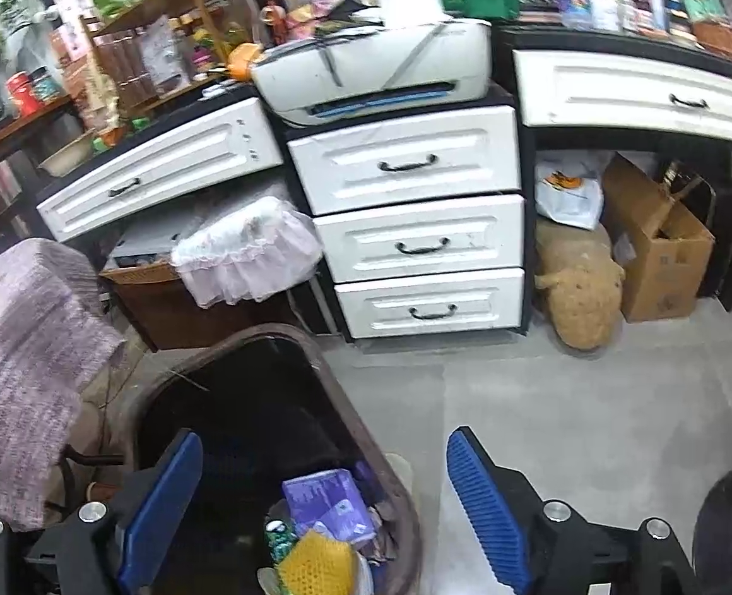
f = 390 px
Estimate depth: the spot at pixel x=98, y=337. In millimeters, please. 334 mm
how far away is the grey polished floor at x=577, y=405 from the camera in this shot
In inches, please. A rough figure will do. 31 in
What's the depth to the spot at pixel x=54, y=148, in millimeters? 1141 mm
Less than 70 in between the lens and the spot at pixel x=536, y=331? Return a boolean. True
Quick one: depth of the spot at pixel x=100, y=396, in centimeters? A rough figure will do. 114 cm
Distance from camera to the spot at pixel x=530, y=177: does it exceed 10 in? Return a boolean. True
